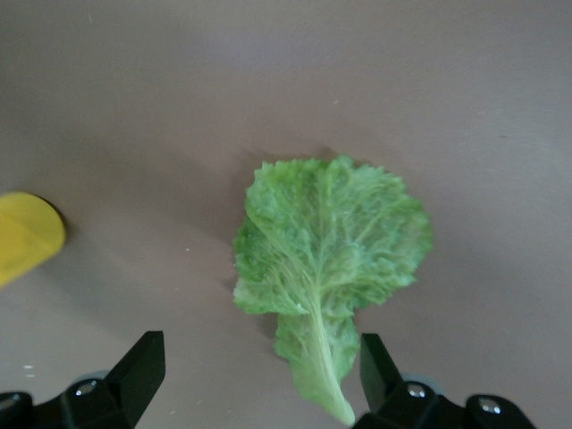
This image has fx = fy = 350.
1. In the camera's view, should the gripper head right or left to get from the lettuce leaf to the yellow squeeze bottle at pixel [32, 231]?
left
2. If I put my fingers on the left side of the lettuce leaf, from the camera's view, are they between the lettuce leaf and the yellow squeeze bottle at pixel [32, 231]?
yes
